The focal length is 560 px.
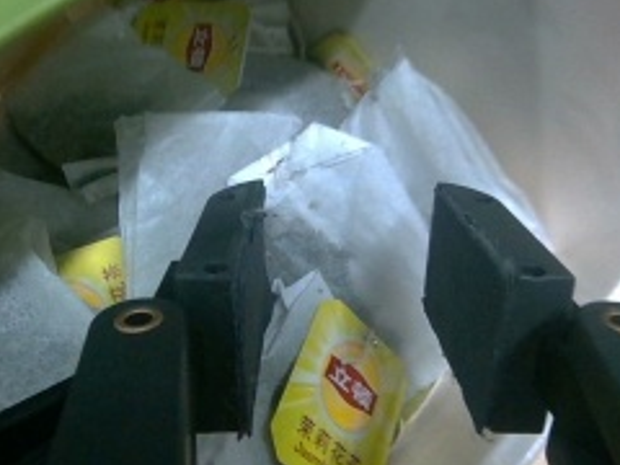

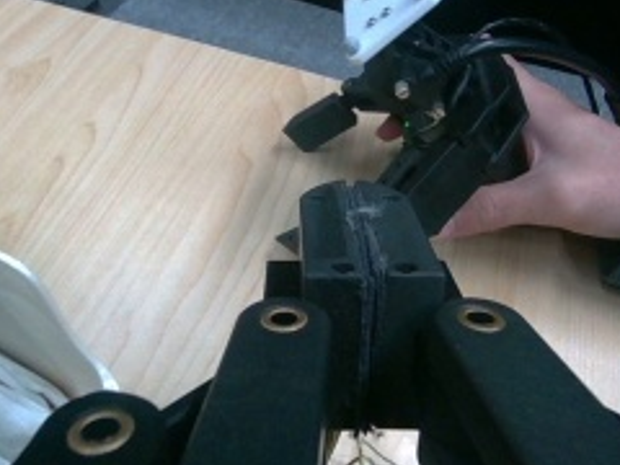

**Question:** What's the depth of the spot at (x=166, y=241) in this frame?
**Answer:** The spot at (x=166, y=241) sits about 0.302 m away.

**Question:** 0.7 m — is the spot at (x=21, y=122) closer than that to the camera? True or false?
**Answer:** true

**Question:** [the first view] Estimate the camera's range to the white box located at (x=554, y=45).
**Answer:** Close to 0.108 m.

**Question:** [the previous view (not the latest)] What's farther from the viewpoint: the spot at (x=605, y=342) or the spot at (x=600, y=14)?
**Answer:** The spot at (x=600, y=14) is the farther one.

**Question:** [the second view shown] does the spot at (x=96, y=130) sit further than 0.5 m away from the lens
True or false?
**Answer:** false

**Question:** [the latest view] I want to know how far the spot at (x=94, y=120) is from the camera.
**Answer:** Maybe 0.355 m.

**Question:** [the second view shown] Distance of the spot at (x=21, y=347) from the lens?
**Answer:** 0.199 m from the camera.

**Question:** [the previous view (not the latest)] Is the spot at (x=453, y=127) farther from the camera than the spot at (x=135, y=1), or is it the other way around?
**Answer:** The farther one is the spot at (x=135, y=1).

